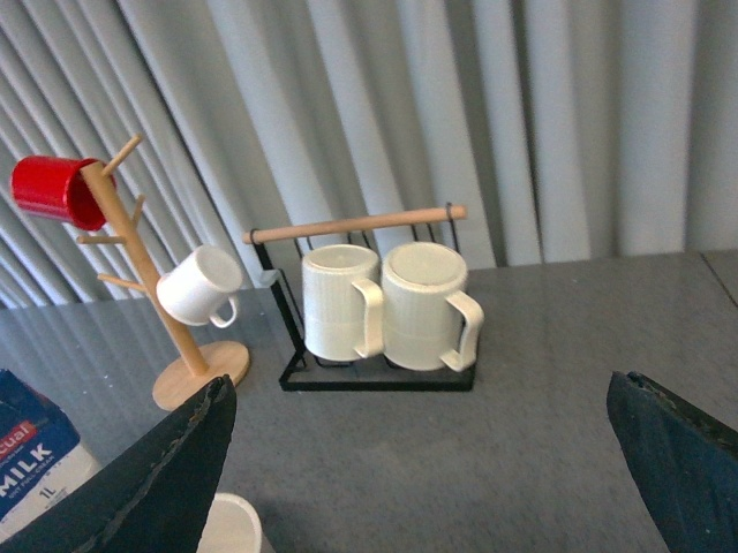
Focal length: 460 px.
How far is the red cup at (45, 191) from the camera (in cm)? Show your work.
Actual size ≈ 8.8 cm
Edges: (11, 189), (93, 195)
Size in pixels = √((93 − 11)² + (195 − 189)²) = 82 px
Depth = focal length × actual size / size in pixels = 460 × 8.8 / 82 = 49.4 cm
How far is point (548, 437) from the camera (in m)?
0.40
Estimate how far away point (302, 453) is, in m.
0.46
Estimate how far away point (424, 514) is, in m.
0.37
